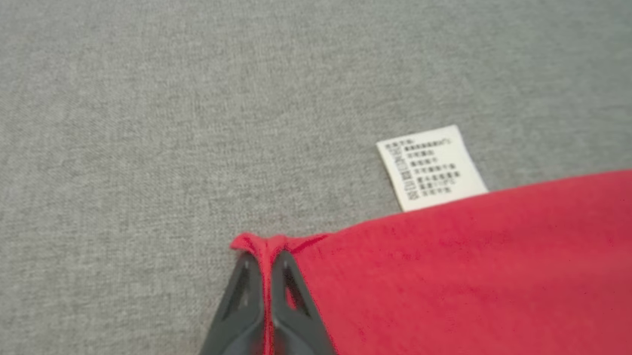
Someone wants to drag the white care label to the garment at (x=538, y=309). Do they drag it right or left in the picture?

right

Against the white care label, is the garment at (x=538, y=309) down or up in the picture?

down

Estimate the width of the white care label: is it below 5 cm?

yes

